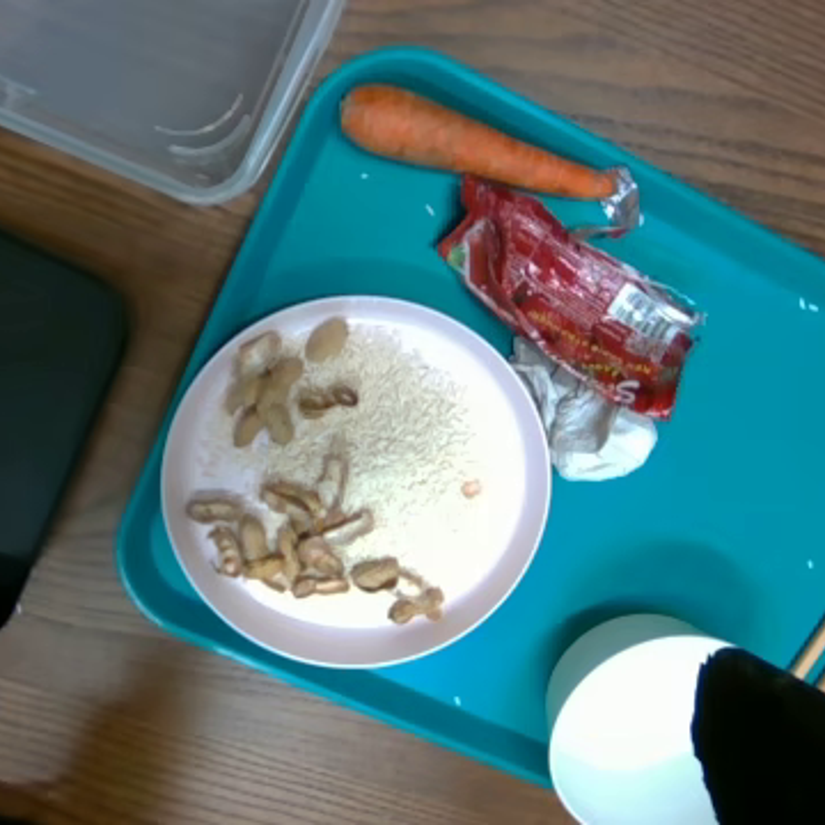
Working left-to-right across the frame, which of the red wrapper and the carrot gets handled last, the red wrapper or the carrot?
The red wrapper.
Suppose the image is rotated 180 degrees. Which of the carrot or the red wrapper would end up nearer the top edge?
The red wrapper.
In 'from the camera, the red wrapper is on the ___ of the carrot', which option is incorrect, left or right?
Left.
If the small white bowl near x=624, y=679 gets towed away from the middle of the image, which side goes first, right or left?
Right.
